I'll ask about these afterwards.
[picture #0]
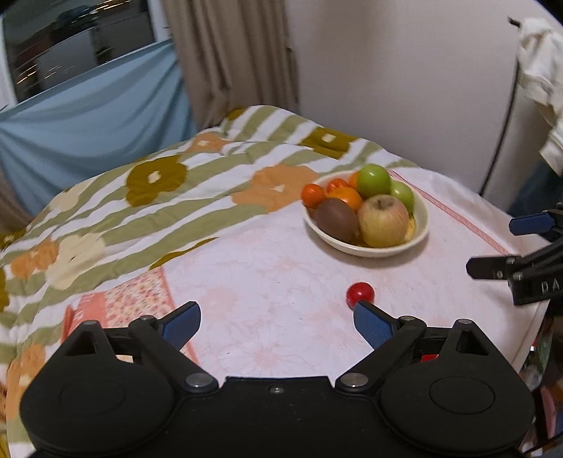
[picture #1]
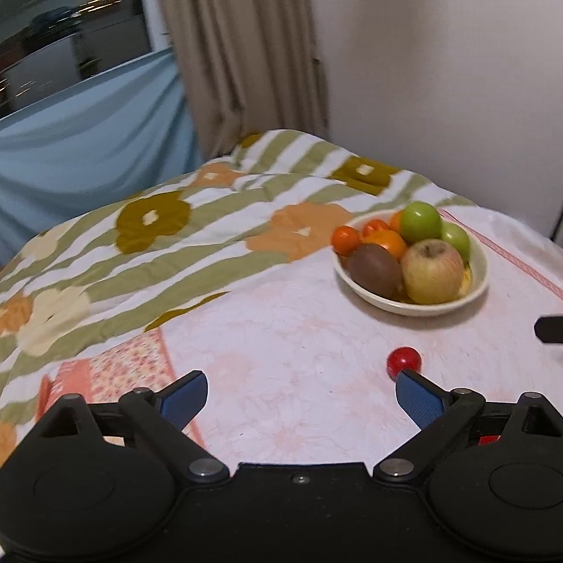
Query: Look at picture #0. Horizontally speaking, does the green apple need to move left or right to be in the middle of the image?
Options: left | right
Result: left
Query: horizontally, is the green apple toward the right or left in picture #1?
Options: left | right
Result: right
